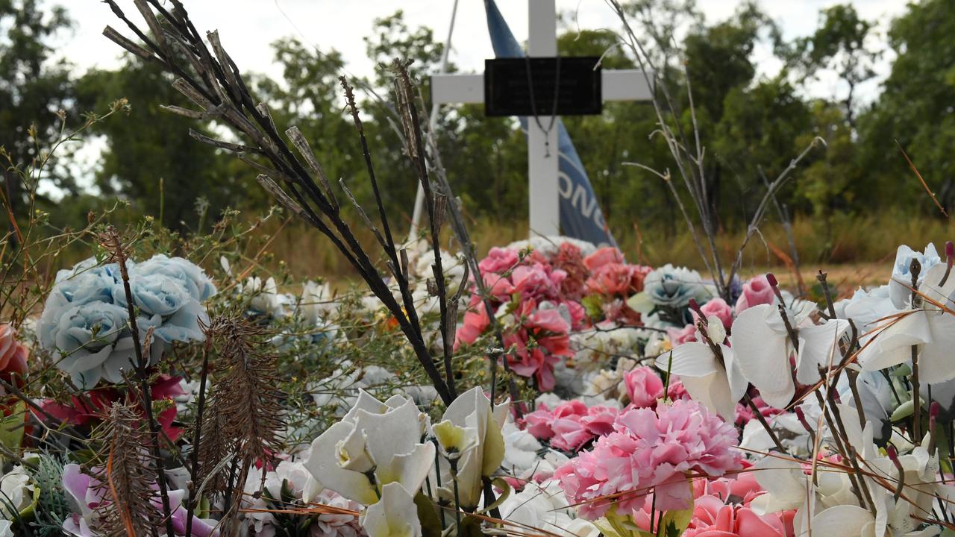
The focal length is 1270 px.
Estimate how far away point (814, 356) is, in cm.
132.5
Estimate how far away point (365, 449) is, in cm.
131.5
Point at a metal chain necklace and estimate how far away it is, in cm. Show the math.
Position in the image: (552, 108)
Edge pixels: (528, 57), (548, 156)
Size in pixels = √((548 − 528)² + (156 − 57)²) = 101 px
Real size ≈ 22.9 cm
Distance from the camera = focal length × real size / size in pixels = 1270 × 22.9 / 101 = 288.0 cm
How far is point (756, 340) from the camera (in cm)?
132.5
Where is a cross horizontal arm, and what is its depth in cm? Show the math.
Position in the image: (474, 86)
Edge pixels: (430, 88), (650, 84)
Size in pixels = √((650 − 430)² + (88 − 84)²) = 220 px
Real size ≈ 52.4 cm
Distance from the camera = focal length × real size / size in pixels = 1270 × 52.4 / 220 = 302.5 cm
